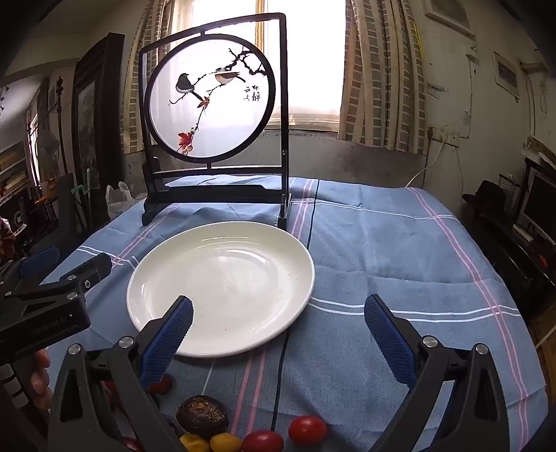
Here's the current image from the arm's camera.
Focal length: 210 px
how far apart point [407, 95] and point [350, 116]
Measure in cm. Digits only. 29.1
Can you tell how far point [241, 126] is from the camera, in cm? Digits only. 38.9
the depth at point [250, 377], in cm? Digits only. 17.5
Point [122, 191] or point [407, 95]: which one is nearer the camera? point [407, 95]
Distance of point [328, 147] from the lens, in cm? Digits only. 99.9
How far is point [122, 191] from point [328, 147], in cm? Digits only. 118.2
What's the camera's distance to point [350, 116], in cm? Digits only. 79.6
